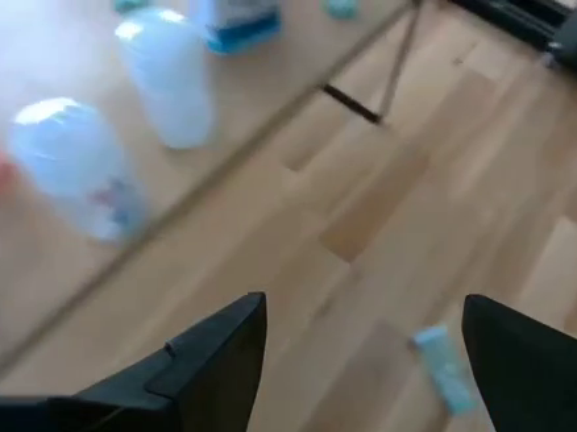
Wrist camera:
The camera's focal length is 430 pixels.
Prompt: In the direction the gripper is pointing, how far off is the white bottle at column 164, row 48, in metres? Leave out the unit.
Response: 0.10

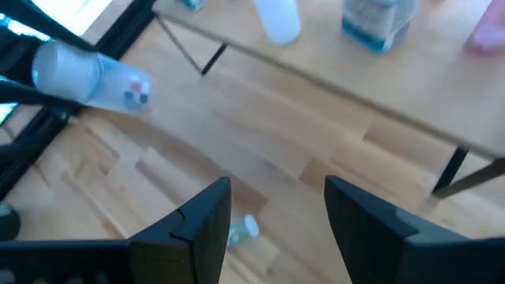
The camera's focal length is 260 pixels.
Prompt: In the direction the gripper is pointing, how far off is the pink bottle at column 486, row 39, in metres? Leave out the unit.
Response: 0.10

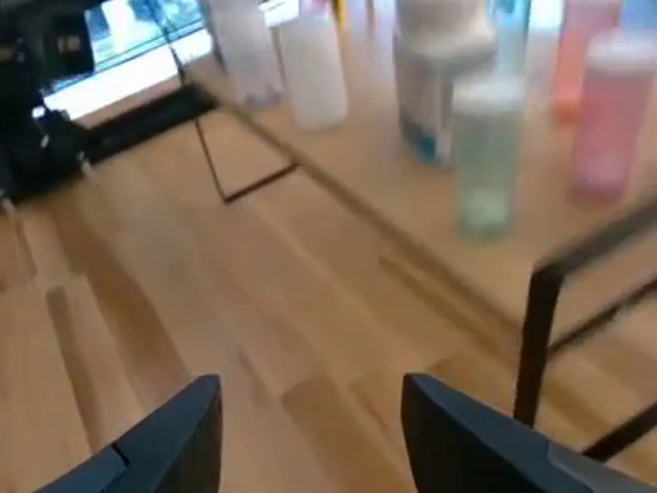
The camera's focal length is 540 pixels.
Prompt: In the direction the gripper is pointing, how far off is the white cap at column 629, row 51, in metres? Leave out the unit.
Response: 0.12

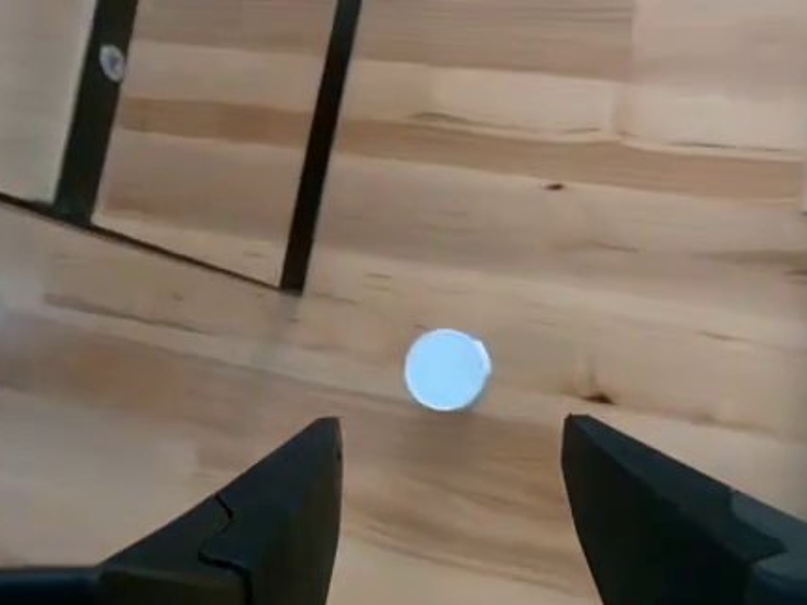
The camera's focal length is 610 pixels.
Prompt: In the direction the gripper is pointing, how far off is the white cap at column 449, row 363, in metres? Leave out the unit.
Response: 0.09

